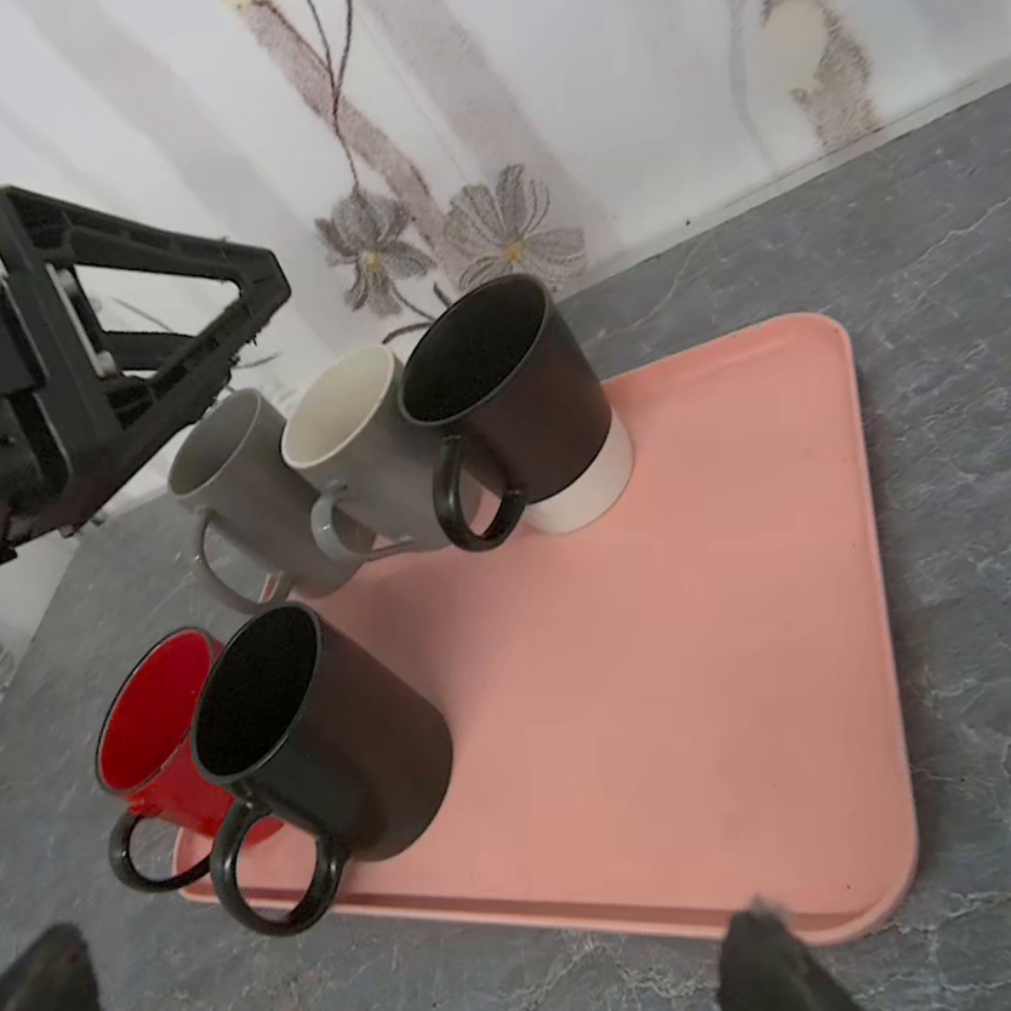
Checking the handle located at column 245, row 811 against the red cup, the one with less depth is the handle.
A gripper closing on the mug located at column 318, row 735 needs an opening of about 11 centimeters.
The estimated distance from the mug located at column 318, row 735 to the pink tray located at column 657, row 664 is 15 centimeters.
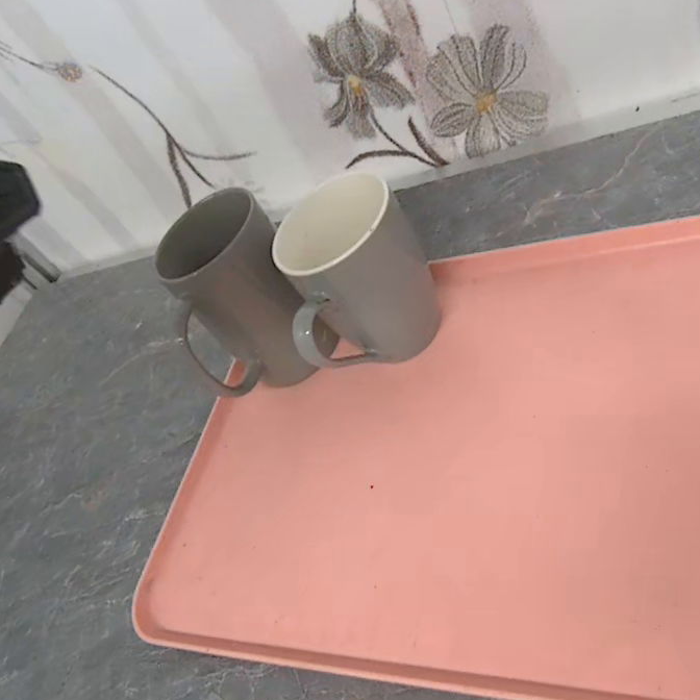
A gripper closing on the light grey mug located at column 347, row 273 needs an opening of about 8 centimeters.
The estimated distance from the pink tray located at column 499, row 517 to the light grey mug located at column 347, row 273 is 15 centimeters.
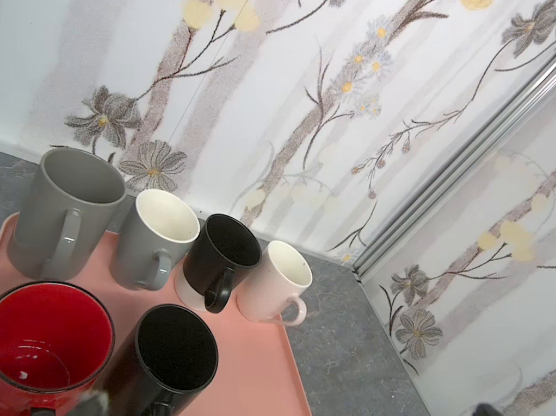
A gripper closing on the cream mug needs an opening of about 9 centimeters.
